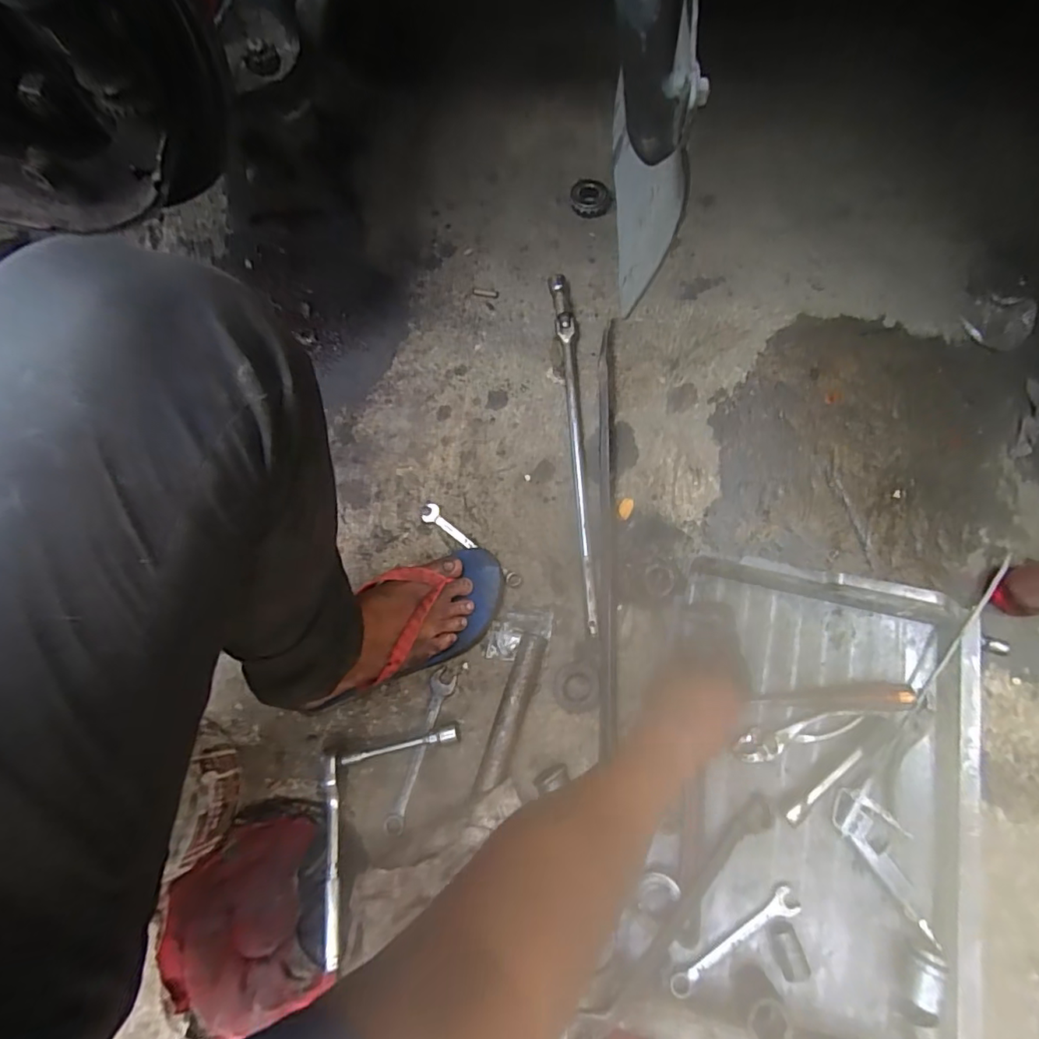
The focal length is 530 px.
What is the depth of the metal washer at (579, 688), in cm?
60.3
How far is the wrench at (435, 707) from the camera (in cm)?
58.7
